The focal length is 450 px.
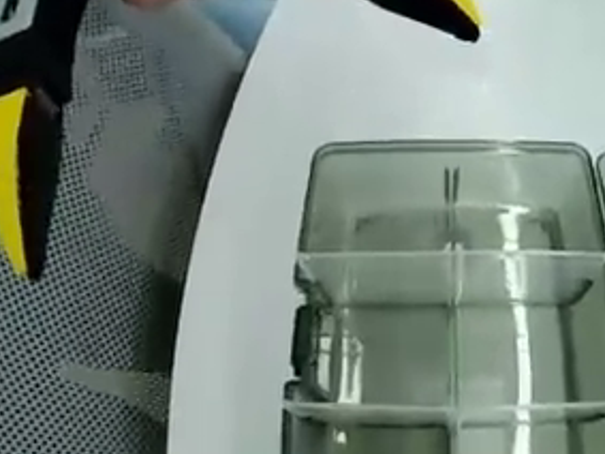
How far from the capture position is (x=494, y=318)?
17.8 centimetres

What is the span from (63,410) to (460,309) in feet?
0.673

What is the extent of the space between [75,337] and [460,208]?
20.8 centimetres

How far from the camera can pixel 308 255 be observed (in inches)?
6.25

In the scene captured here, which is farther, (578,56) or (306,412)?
(578,56)

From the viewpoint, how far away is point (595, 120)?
21.7 centimetres

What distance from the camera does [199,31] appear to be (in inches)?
11.44

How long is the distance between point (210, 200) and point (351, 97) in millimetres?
102

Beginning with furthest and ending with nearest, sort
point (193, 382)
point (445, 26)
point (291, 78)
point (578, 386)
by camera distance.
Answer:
point (291, 78), point (193, 382), point (578, 386), point (445, 26)

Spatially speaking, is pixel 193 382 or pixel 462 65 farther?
pixel 462 65

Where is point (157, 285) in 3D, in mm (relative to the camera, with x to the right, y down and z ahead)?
(-86, 30, 253)

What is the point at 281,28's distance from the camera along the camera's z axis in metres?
0.327

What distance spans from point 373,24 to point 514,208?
0.181 meters

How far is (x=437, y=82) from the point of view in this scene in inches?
10.14

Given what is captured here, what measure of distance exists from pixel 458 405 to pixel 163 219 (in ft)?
0.638

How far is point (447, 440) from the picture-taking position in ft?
0.523

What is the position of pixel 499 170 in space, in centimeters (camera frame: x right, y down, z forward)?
(8.3, -2.7, 18.2)

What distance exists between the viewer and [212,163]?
29.4 cm

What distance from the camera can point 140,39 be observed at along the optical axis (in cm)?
25.6

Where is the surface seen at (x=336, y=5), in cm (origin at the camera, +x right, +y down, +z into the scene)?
(1.5, -17.5, 32.8)

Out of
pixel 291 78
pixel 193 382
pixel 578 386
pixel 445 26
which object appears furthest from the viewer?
pixel 291 78

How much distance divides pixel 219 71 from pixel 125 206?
0.381 ft

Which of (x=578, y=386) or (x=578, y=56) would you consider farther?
(x=578, y=56)
